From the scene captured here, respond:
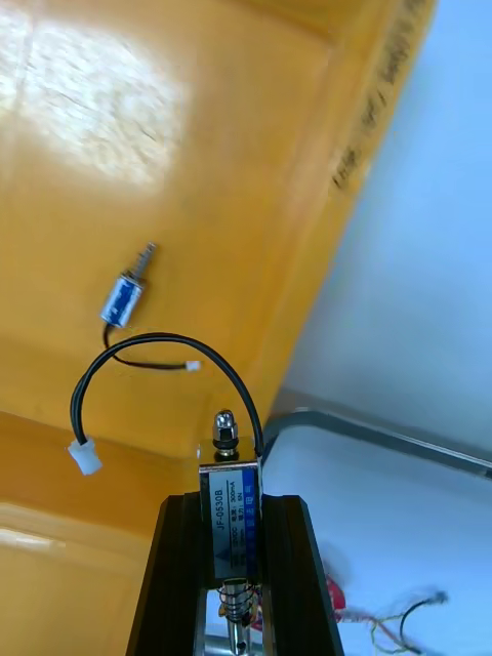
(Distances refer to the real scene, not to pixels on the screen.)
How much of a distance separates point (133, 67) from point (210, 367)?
0.574 ft

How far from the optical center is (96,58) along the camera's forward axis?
20.7 centimetres

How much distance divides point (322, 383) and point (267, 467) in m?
0.073

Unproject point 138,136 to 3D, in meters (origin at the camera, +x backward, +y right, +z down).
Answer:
(-0.219, -0.053, -0.099)

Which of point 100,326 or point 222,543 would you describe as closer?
point 222,543

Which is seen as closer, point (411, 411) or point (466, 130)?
point (466, 130)

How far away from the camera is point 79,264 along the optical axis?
0.780 feet

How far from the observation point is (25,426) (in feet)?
0.855

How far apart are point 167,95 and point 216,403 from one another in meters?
0.182

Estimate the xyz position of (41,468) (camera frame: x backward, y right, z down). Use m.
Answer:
(-0.235, -0.114, 0.089)

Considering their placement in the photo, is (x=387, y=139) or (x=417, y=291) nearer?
(x=387, y=139)

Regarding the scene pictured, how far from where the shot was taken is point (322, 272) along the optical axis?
178mm

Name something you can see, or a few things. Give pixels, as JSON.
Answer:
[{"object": "black looped cable", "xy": [154, 337]}]

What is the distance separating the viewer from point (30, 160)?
0.220 metres

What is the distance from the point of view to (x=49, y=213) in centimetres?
22.8

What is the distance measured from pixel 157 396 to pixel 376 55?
21.7 cm

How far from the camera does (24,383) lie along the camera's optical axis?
0.258 metres

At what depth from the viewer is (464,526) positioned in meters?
0.310
